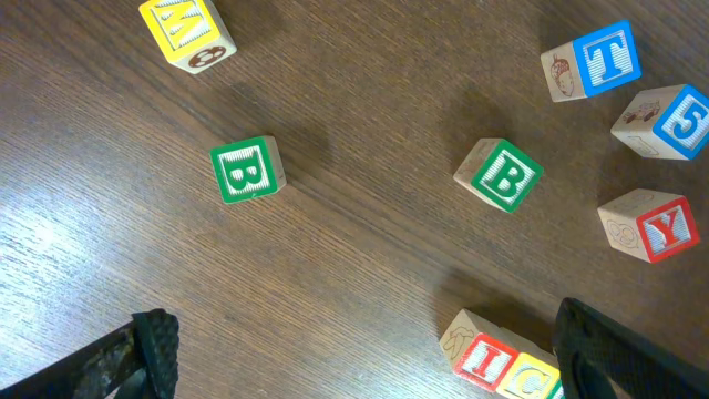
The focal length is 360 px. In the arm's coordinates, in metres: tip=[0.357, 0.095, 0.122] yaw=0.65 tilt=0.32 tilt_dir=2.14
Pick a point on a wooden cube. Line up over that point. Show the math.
Wooden cube: at (646, 217)
Where the gripper would land: (347, 225)
Error right in the picture ≈ 0.168 m
Error up in the picture ≈ 0.011 m
Picture right, in the arm's axes = (cos(yaw), sin(yaw)) = (cos(0.65), sin(0.65)) = (0.796, 0.605)
Picture up, in the arm's axes = (-sin(yaw), cos(yaw)) = (-0.605, 0.796)
Move = error right × picture right + error up × picture up = 0.168 × (0.796, 0.605) + 0.011 × (-0.605, 0.796) = (0.127, 0.110) m
New position = tip + move = (0.357, 0.095) + (0.127, 0.110) = (0.484, 0.205) m
Distance to move = √(0.127² + 0.110²) = 0.168 m
Lined up before the move (within 0.02 m)? 0.168 ≥ 0.02, so no
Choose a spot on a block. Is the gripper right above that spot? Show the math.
Block: at (592, 64)
Where the gripper would land: (347, 225)
Error right in the picture ≈ 0.127 m
Error up in the picture ≈ 0.092 m
Picture right, in the arm's axes = (cos(yaw), sin(yaw)) = (cos(0.65), sin(0.65)) = (0.796, 0.605)
Picture up, in the arm's axes = (-sin(yaw), cos(yaw)) = (-0.605, 0.796)
Move = error right × picture right + error up × picture up = 0.127 × (0.796, 0.605) + 0.092 × (-0.605, 0.796) = (0.045, 0.150) m
New position = tip + move = (0.357, 0.095) + (0.045, 0.150) = (0.402, 0.245) m
Distance to move = √(0.045² + 0.150²) = 0.157 m
Lined up (within 0.02 m)? 0.157 ≥ 0.02, so no
